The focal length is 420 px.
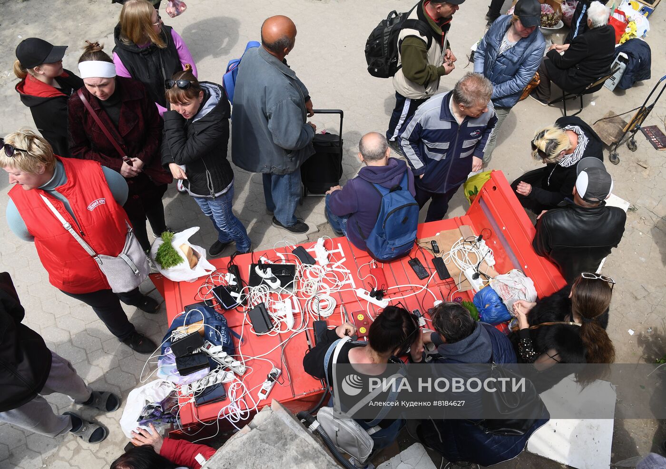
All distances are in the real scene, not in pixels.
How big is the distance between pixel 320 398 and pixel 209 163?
2.08m

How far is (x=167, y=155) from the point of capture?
3.37 metres

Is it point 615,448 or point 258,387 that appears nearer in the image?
point 258,387

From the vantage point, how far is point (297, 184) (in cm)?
423

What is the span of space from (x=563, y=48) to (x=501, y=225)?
3801 millimetres

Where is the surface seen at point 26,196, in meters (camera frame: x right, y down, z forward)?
(-1.90, -0.24, 2.59)

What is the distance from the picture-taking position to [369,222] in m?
3.37

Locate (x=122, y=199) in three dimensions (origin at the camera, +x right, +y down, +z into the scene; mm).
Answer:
(-1540, -256, 3043)

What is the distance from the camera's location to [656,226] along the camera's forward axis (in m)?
5.16

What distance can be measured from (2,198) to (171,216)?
6.58 feet

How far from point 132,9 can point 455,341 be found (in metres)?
3.80

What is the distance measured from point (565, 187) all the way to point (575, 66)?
2.75m

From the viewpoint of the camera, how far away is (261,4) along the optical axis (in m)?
7.46

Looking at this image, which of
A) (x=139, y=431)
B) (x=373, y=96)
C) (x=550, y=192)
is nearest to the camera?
(x=139, y=431)

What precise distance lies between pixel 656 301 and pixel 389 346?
153 inches

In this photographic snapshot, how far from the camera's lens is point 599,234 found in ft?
10.4

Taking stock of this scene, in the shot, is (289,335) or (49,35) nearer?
(289,335)

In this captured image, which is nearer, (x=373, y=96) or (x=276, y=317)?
(x=276, y=317)

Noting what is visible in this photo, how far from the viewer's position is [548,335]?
271cm

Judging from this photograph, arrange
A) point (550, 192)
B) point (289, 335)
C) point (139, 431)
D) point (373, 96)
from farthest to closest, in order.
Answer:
point (373, 96) > point (550, 192) > point (289, 335) > point (139, 431)

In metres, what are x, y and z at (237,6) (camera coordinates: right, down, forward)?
(-1.71, -4.05, 7.40)

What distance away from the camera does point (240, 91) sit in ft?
11.6

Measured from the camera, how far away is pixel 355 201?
129 inches
